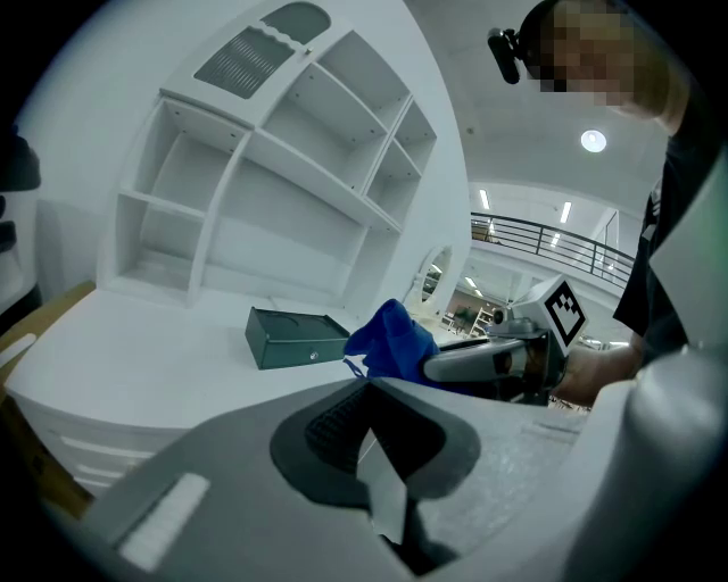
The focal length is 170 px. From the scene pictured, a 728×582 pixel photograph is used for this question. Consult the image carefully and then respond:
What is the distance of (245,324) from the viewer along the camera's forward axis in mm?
428

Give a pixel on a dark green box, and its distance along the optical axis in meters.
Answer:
(294, 340), 0.343 meters

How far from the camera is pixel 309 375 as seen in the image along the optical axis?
354mm

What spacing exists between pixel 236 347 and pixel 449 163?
1.96 metres

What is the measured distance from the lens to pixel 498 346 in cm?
13.6

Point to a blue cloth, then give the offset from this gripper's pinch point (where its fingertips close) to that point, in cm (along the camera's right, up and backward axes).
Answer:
[393, 342], offset (1.6, 0.8, -4.0)

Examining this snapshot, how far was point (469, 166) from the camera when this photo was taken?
343.6 centimetres

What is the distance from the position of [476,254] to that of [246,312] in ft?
14.35

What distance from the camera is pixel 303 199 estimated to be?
2.249 feet

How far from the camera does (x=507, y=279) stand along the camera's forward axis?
349.0 centimetres

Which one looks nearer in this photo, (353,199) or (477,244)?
(353,199)

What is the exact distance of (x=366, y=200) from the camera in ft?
1.98

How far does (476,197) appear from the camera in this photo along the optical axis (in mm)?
4098

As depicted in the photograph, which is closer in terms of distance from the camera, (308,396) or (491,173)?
(308,396)

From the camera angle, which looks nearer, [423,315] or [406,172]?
[406,172]

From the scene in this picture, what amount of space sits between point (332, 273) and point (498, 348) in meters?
0.86

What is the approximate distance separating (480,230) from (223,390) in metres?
5.25

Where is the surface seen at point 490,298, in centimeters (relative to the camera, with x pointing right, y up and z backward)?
(344.5, -16.8, -414.8)

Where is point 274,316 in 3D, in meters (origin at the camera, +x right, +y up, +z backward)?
(-0.238, -0.063, -0.413)
